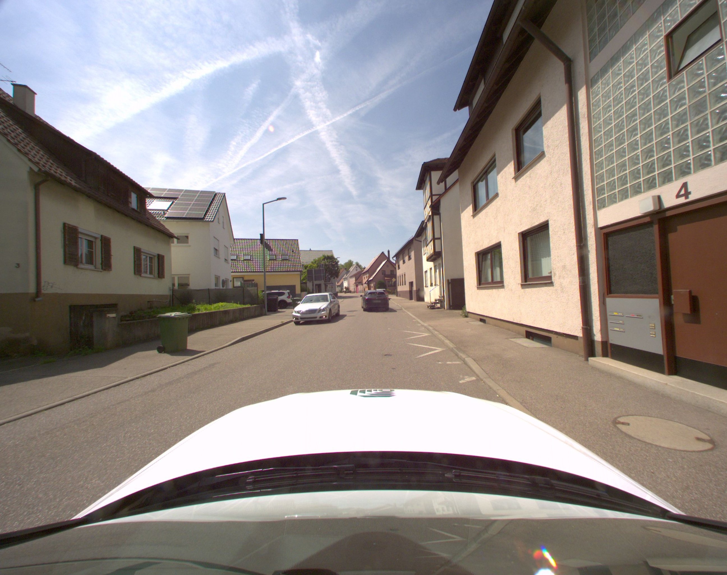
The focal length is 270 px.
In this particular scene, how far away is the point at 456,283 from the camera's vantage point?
16540 mm

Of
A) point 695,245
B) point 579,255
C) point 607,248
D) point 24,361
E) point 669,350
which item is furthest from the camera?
point 24,361

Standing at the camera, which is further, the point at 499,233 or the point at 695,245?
the point at 499,233

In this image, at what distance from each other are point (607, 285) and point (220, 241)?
24.8 meters

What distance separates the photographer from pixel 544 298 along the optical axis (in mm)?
6146

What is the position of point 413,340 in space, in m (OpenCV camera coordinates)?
(1.30, 1.54, 7.85)

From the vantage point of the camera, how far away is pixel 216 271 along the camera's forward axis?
21335 mm

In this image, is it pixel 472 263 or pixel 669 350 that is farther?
pixel 472 263

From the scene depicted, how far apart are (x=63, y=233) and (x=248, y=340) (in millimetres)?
6710

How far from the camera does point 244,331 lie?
11133mm

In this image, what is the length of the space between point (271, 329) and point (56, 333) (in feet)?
21.0

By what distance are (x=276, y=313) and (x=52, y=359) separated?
1221 cm

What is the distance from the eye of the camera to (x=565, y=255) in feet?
17.5

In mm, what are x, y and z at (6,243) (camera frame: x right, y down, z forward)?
(-10045, -1151, 7549)

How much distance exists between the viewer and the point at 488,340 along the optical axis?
6902 mm

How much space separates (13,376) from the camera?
18.5ft

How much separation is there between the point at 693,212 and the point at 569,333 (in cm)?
285

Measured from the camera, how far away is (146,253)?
45.3 ft

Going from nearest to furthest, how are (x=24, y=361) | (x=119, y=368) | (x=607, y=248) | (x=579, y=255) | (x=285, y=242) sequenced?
1. (x=607, y=248)
2. (x=579, y=255)
3. (x=119, y=368)
4. (x=24, y=361)
5. (x=285, y=242)

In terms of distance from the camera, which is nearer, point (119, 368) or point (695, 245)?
point (695, 245)

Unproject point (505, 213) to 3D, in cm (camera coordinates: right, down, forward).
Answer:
(394, -205, 785)

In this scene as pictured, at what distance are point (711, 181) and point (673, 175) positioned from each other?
50 centimetres

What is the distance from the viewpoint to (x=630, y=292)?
4.04 meters
